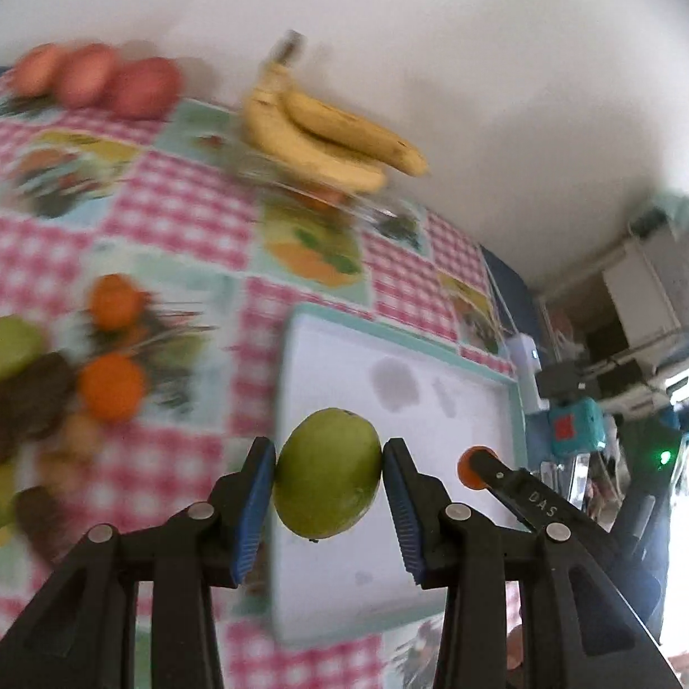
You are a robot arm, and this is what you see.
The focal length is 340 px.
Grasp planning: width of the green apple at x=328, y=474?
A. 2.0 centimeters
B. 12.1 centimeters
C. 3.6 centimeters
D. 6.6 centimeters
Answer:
C
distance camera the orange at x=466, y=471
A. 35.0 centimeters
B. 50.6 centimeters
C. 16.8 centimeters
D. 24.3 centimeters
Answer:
D
